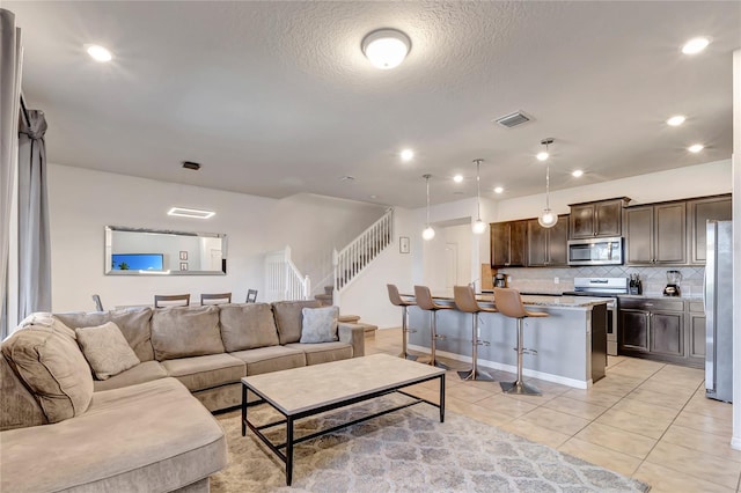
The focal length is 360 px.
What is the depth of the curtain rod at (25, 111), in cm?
309.0
